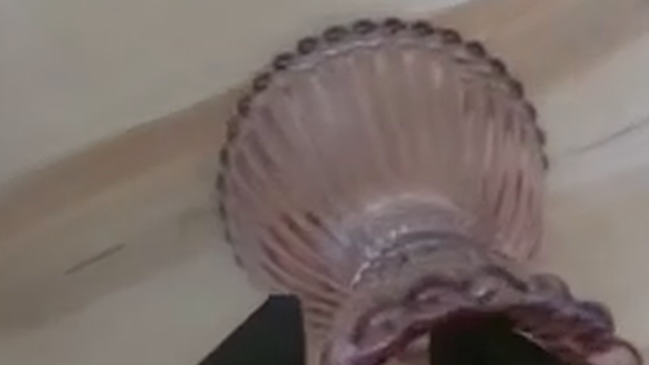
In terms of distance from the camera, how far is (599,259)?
0.189 meters

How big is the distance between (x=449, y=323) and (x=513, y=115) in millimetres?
78

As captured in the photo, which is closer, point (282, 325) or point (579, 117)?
point (282, 325)

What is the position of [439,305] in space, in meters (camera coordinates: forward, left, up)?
(0.094, -0.013, -0.014)

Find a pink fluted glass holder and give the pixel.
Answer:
(379, 193)

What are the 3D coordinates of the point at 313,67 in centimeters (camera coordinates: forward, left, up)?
(16.5, 0.2, 2.3)

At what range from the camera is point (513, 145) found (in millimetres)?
161

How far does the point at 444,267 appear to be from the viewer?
10.1 cm

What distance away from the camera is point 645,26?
17.1 centimetres

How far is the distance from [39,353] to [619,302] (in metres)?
0.137

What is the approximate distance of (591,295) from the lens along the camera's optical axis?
7.55 inches

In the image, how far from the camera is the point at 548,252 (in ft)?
0.614

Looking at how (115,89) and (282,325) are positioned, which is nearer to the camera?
(282,325)

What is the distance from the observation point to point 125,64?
0.170 m

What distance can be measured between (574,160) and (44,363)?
0.131 metres

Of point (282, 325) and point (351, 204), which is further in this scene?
point (351, 204)

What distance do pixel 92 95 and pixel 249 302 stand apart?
0.059 metres

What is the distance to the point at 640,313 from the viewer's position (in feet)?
0.637
